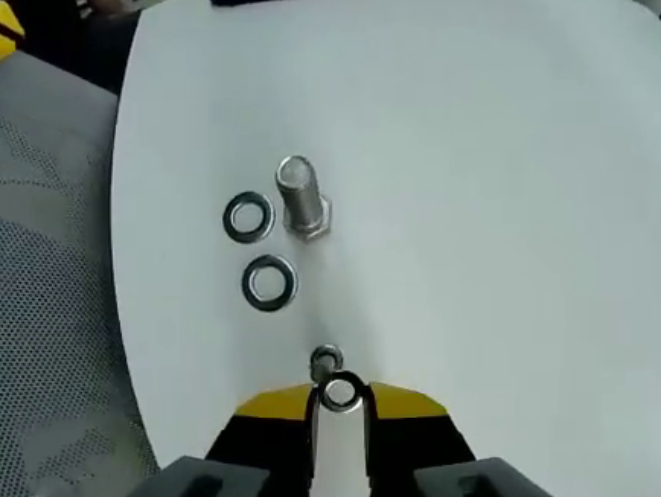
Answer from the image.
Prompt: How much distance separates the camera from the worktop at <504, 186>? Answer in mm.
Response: 212 millimetres.

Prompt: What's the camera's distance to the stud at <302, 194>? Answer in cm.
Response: 15.1 centimetres.

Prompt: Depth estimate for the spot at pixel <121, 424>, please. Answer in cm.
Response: 19.0 centimetres.

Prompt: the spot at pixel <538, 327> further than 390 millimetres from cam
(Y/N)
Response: N.

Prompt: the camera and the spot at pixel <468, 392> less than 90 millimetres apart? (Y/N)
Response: N.

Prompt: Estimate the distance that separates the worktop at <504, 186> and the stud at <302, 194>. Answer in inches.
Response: 6.2 inches.

